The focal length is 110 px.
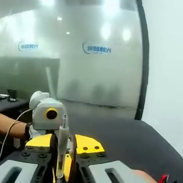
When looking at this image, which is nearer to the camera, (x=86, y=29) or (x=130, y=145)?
(x=130, y=145)

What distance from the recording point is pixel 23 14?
0.833m

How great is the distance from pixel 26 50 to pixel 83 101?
0.727 meters

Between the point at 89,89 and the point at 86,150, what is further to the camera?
the point at 89,89

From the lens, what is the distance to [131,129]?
662mm

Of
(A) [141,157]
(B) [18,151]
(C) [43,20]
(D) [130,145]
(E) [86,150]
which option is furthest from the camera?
(C) [43,20]

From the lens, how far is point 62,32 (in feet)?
2.867

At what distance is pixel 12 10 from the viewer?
0.816m

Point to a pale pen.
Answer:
[62, 147]

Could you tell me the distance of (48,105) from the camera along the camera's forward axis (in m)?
0.209

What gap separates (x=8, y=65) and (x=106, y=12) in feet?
3.746

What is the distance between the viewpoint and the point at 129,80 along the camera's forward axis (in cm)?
92.5

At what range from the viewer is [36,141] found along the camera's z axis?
3.20 inches

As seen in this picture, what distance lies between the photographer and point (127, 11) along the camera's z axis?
85.1 cm

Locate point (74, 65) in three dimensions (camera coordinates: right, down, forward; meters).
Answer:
(-0.138, -0.220, 0.910)

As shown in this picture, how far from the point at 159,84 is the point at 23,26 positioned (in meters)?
1.342

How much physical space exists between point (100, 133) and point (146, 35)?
2.949 ft

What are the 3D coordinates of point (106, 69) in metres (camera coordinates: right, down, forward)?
(0.130, -0.180, 0.914)
